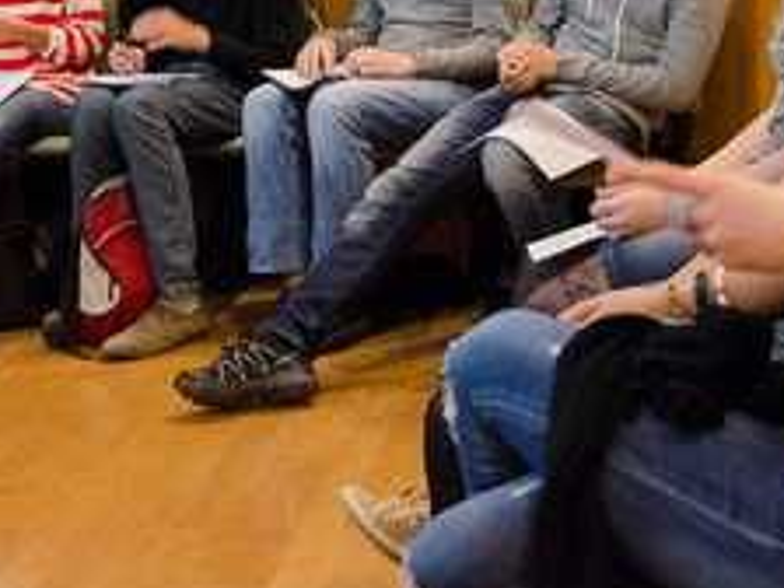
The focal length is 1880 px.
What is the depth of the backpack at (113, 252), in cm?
344.1
